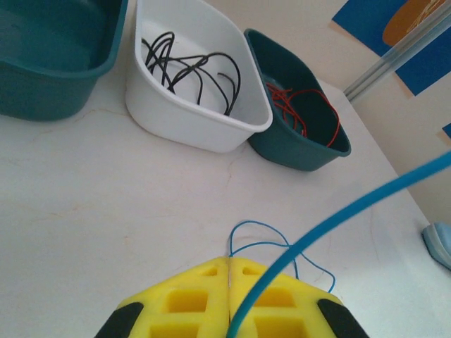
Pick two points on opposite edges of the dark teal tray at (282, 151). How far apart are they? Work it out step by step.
Actual size ≈ 25.1 cm
Opposite edges: (249, 29), (312, 170)
Apparent size = √((312 - 249)² + (170 - 29)²) = 154 px
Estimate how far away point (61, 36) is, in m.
0.287
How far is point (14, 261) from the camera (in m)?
0.165
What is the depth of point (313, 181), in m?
0.424
